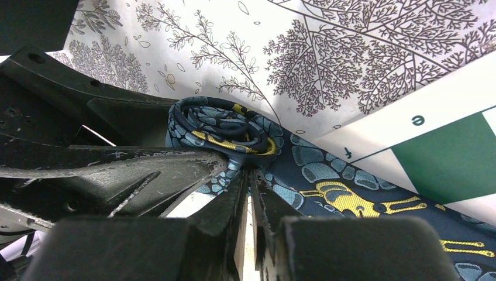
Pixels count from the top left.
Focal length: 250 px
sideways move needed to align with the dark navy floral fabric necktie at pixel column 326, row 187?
Roughly 0.043 metres to the right.
